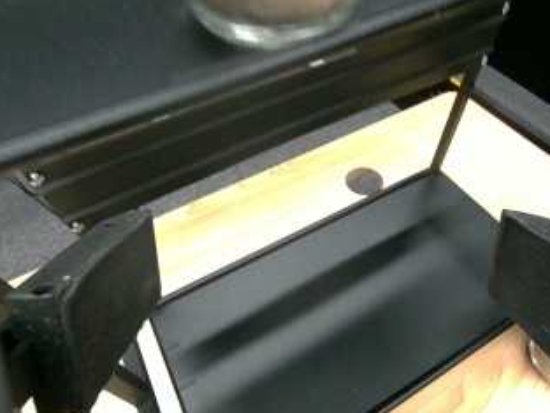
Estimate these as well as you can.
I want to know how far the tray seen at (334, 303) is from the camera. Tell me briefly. It's about 36.9 cm away.
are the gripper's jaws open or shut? wide open
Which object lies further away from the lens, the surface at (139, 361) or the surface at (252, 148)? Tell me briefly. The surface at (139, 361) is deeper.
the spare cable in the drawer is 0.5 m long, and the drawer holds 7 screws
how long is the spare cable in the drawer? the spare cable is 0.5 m long.
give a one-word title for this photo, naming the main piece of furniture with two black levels shelf
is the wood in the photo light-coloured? yes, the wood is a pale, light colour.
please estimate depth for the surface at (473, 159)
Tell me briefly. 48.3 cm.
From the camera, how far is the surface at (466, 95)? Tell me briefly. Somewhere near 37.2 cm.
